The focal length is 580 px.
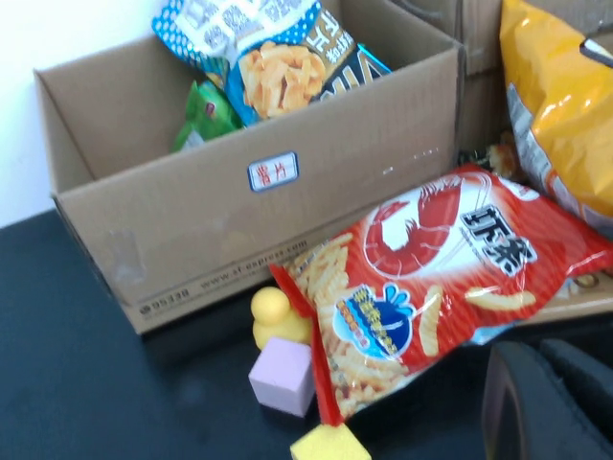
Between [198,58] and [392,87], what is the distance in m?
0.193

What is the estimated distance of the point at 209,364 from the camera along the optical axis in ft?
1.489

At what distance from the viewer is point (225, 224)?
0.439 m

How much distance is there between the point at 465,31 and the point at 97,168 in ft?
1.289

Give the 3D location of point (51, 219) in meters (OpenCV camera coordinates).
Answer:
(-0.270, -0.019, 0.631)

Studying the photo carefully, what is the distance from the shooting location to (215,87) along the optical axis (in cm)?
53.5

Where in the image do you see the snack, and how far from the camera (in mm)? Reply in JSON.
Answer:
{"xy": [273, 57], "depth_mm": 496}

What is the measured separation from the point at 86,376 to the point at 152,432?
8.6 centimetres

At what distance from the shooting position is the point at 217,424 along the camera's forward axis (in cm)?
41.4

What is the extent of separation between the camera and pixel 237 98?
1.666 ft

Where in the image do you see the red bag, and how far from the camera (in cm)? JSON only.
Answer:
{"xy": [431, 288], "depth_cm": 36.8}

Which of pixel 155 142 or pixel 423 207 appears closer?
pixel 423 207

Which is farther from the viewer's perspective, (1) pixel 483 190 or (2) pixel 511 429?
(1) pixel 483 190

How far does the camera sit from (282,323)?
43.8cm

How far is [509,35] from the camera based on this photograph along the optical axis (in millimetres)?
460

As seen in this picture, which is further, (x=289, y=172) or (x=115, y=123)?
(x=115, y=123)

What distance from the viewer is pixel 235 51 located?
0.505 metres

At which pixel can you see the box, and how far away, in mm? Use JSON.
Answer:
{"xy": [192, 241], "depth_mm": 436}

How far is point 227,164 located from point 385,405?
20.2 cm

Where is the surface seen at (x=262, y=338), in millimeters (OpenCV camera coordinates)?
(-29, 77, 441)
